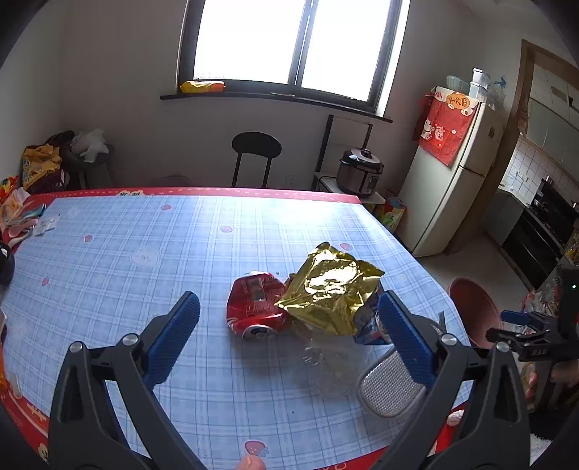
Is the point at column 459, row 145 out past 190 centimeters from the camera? Nope
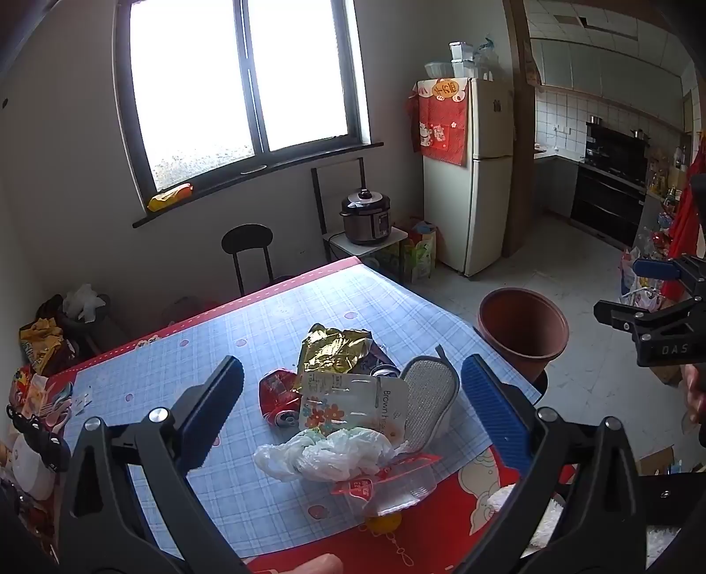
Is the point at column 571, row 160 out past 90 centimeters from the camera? Yep
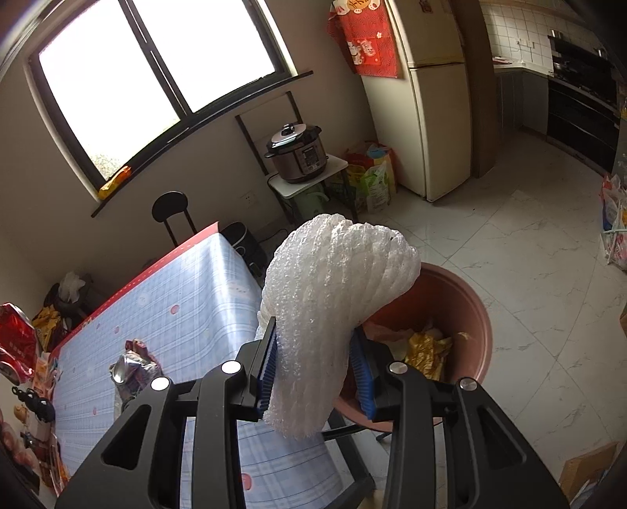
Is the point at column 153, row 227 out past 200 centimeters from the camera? Nope
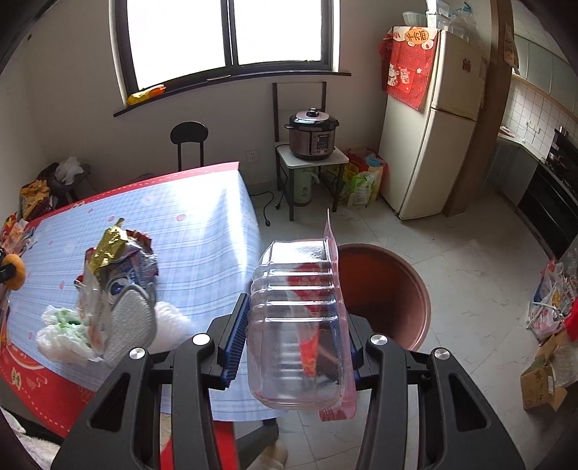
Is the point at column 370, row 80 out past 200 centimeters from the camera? Nope
